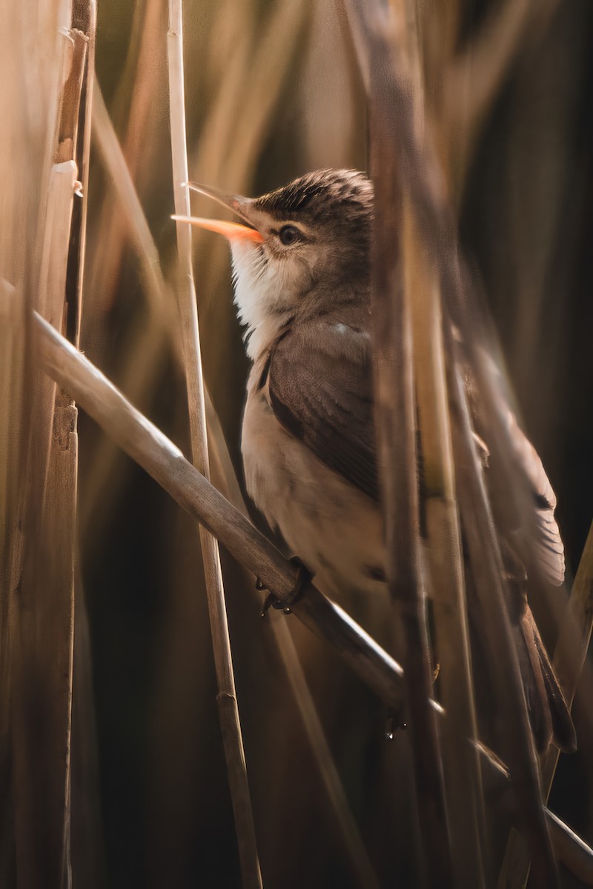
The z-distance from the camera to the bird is 20.2 centimeters.
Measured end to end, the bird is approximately 11.8 centimeters.
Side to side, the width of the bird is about 4.4 centimeters.
